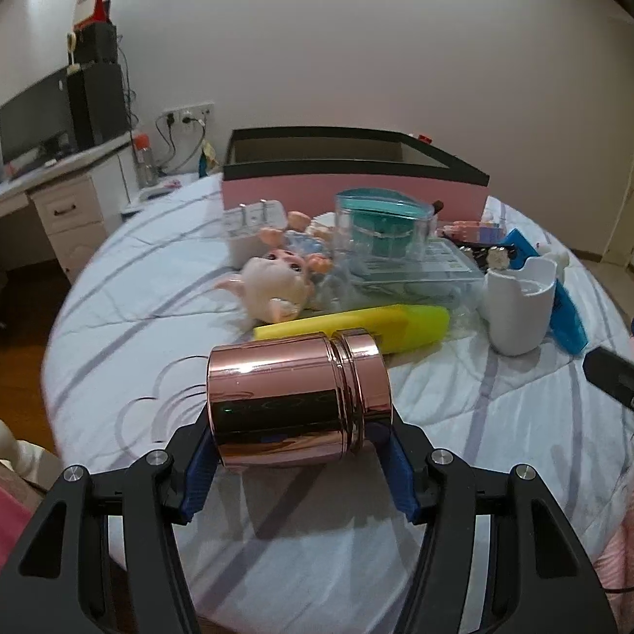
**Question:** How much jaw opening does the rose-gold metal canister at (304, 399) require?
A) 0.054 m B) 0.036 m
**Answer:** A

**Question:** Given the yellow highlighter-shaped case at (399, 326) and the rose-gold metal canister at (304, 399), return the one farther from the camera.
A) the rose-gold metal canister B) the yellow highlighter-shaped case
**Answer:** B

